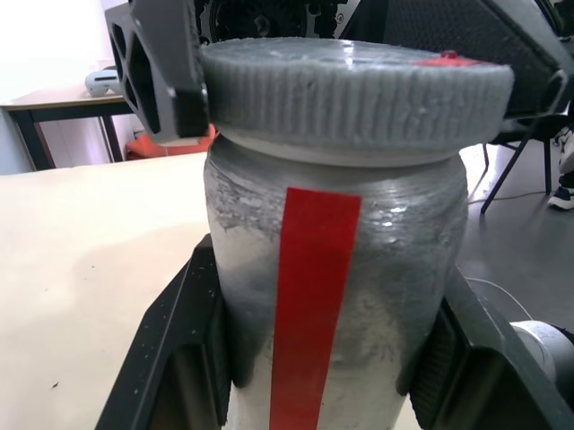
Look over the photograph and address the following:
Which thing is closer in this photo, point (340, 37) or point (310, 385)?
point (310, 385)

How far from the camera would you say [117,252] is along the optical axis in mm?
322

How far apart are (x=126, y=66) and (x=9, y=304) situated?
0.284 meters

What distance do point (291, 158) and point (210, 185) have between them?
0.053ft

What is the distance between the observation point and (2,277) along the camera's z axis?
0.294 m

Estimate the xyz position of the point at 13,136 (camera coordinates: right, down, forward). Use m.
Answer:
(-0.739, -0.219, 0.943)

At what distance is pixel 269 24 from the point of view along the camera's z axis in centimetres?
12.2

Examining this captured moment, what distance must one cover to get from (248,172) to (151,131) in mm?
23

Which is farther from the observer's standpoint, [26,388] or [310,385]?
[26,388]

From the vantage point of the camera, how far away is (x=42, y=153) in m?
1.011

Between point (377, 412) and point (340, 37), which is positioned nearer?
point (377, 412)

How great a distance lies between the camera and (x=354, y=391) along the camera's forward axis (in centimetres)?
6.4

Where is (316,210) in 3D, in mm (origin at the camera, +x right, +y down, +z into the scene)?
(5, -1, 53)

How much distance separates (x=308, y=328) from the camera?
0.058 m

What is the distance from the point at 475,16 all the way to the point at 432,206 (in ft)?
0.128

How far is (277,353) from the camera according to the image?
61 mm

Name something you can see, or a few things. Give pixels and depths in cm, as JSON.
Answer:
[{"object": "jar", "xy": [332, 269], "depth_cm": 5.4}]

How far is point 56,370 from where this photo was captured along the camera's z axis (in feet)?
0.696
